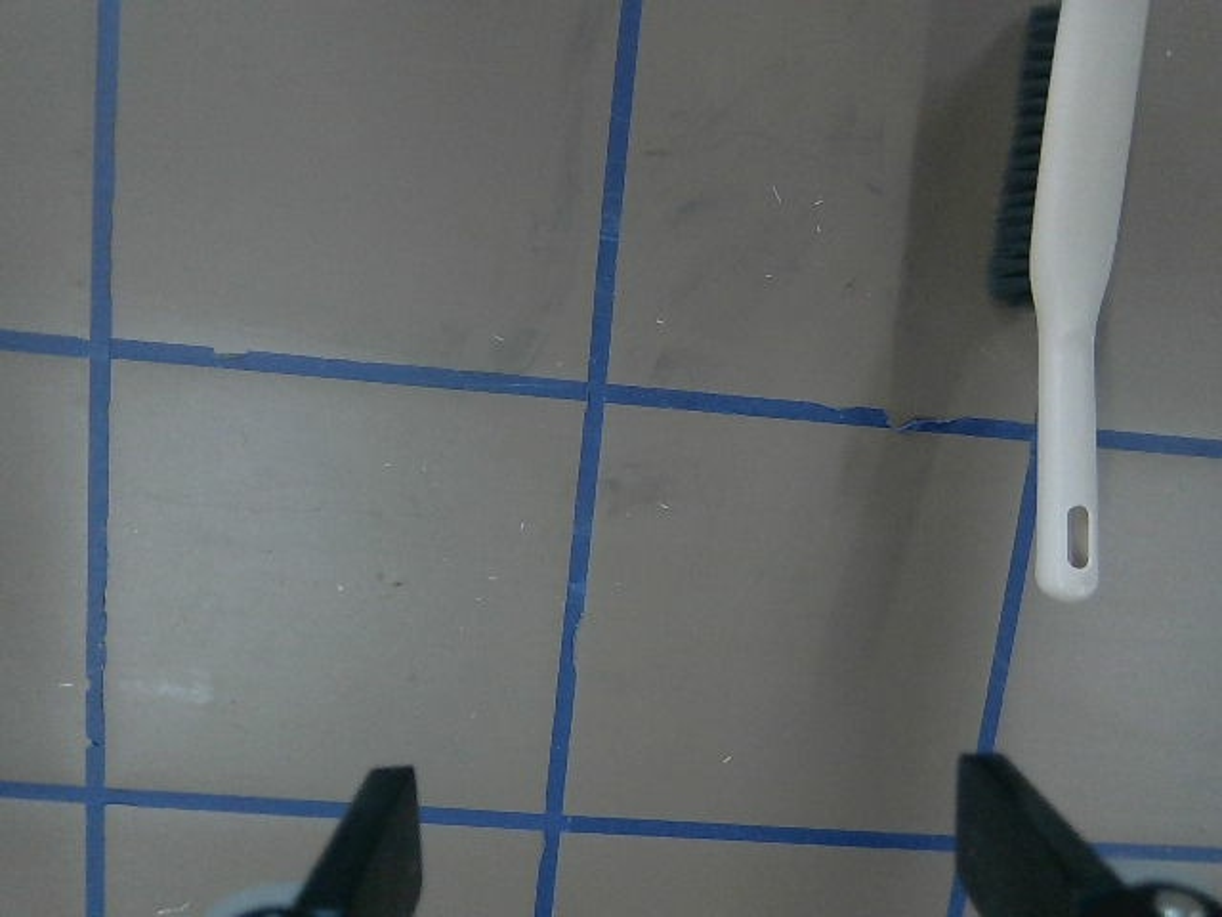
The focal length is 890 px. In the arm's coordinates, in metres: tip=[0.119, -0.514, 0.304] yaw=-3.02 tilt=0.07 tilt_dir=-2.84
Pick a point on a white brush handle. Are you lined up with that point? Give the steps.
White brush handle: pixel (1100, 33)
Where the gripper would land: (604, 520)
Error right in the picture ≈ 0.217 m
Error up in the picture ≈ 0.216 m
Picture right, in the arm's axes = (cos(yaw), sin(yaw)) = (cos(-3.02), sin(-3.02)) = (-0.993, -0.121)
Picture up, in the arm's axes = (-sin(yaw), cos(yaw)) = (0.121, -0.993)
Move = error right × picture right + error up × picture up = 0.217 × (-0.993, -0.121) + 0.216 × (0.121, -0.993) = (-0.189, -0.241) m
Goal = tip + move = (0.119, -0.514) + (-0.189, -0.241) = (-0.070, -0.755) m
Distance to move = √((-0.189)² + (-0.241)²) = 0.306 m
Lined up (within 0.02 m)? 0.306 ≥ 0.02, so no
